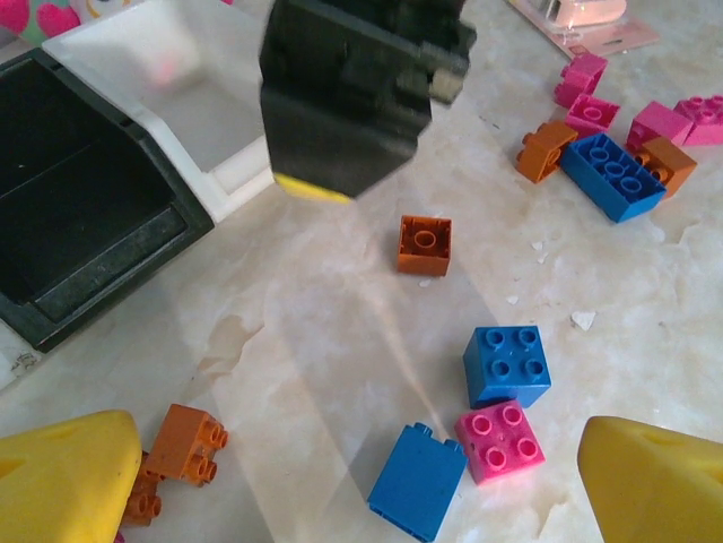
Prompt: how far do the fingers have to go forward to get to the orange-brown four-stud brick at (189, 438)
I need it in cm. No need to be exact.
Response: 8 cm

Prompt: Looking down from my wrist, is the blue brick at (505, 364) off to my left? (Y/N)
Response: N

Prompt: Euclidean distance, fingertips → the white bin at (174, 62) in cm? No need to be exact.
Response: 38 cm

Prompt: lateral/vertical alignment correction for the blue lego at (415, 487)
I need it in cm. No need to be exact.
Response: right: 3 cm; down: 10 cm

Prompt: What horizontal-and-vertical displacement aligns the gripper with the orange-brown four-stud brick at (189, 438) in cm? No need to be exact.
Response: left: 8 cm; down: 9 cm

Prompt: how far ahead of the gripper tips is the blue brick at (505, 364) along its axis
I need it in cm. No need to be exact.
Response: 10 cm

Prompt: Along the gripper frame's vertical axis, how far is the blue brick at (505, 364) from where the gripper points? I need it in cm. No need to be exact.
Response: down: 6 cm

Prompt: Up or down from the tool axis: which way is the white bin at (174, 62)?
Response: up

